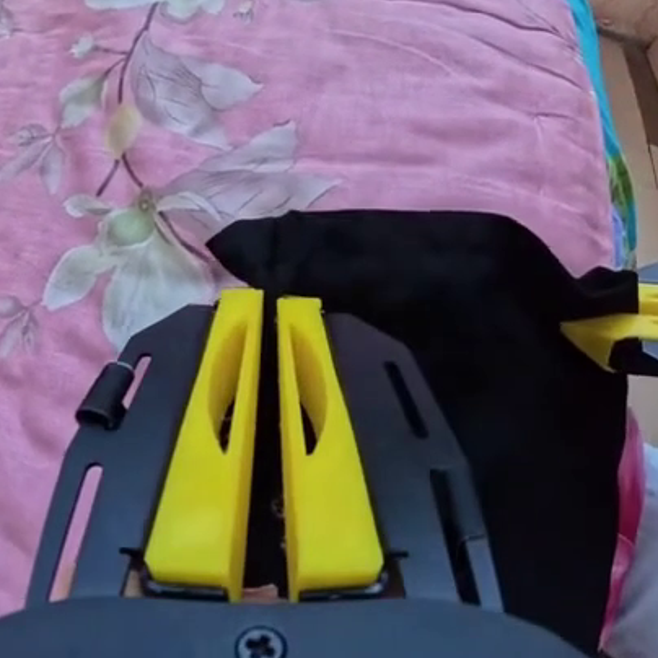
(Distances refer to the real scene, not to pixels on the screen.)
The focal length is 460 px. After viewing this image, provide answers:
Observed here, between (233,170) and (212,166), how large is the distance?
13 millimetres

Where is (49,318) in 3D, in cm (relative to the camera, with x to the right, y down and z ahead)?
(-16.2, -0.4, 23.6)

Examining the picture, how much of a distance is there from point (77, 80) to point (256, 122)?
0.15 metres

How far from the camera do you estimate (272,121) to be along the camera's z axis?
0.881 feet

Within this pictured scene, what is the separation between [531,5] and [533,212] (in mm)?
206

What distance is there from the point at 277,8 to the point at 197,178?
0.520ft

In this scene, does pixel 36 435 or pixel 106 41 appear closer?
pixel 36 435

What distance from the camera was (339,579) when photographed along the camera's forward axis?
64 mm

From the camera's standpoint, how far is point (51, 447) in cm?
22.0

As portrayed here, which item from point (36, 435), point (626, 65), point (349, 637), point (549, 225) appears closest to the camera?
point (349, 637)

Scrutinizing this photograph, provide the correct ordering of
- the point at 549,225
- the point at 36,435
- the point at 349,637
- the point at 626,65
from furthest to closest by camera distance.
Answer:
the point at 626,65
the point at 549,225
the point at 36,435
the point at 349,637

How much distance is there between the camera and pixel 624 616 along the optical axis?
253 millimetres

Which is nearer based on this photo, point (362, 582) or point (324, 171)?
point (362, 582)

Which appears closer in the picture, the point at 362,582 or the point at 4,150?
the point at 362,582

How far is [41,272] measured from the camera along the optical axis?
24.2cm

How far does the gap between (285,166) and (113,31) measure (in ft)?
0.62

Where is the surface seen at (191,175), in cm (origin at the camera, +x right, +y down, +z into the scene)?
(-8.2, -9.2, 25.7)

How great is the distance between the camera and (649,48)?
113.8cm

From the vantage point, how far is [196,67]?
0.900 feet

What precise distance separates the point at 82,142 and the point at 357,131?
18.3 cm

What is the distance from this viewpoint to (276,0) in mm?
292

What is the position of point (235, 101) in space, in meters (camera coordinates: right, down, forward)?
(-0.059, -0.147, 0.270)

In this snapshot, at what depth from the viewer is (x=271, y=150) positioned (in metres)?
0.26
